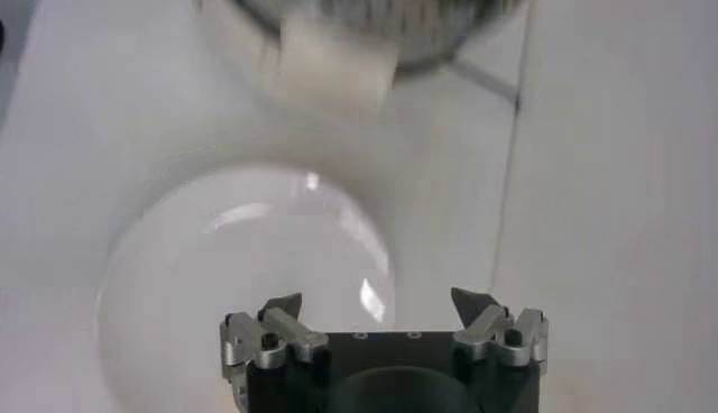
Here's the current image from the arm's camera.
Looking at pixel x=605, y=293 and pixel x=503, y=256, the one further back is pixel x=503, y=256.
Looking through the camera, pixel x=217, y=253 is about 39.9 cm away.
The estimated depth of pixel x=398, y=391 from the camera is 12.8 cm.
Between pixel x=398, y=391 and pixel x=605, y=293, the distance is 38.5 cm.
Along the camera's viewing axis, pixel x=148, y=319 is 37.4 cm out.
